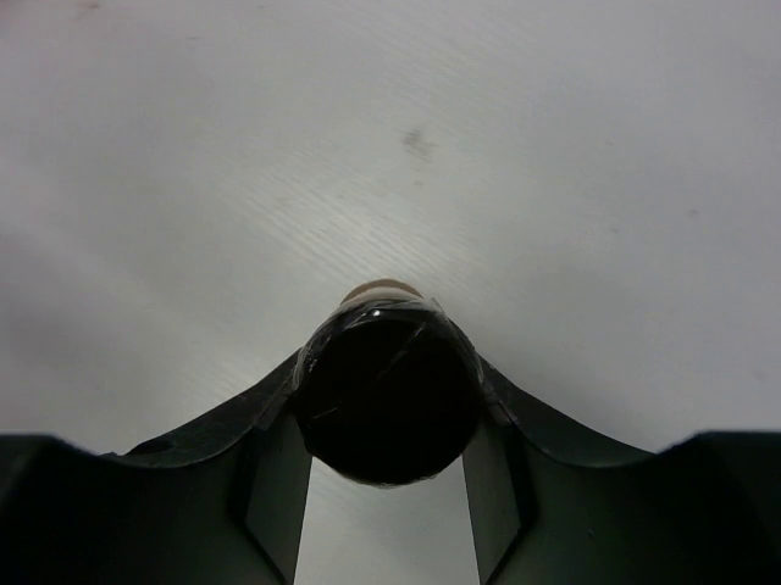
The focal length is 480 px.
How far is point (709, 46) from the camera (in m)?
0.24
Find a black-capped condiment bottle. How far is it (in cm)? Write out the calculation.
Position in the image: (388, 395)
Edges: (318, 328), (458, 455)
Size in the image = √((458 − 318)² + (455 − 328)²) = 189 px
True size ≈ 4.0 cm
Distance = focal length × true size ÷ size in the image = 480 × 4.0 ÷ 189 = 10.2 cm
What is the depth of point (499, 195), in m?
0.24
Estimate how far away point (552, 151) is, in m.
0.24
